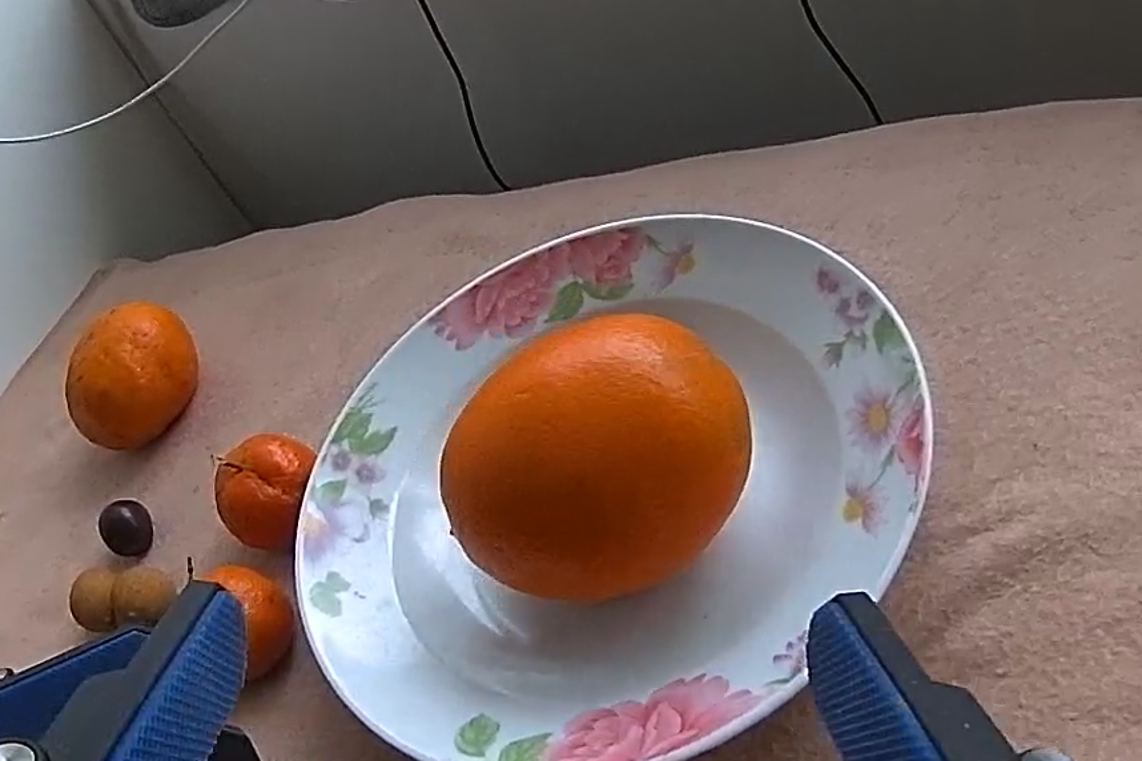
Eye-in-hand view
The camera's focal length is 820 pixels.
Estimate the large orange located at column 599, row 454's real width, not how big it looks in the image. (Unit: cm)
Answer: 7.3 cm
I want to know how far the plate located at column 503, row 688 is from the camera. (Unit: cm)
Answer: 19.4 cm
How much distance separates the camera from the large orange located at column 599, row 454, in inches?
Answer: 6.7 in
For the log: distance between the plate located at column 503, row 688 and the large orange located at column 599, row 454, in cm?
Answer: 6.9 cm
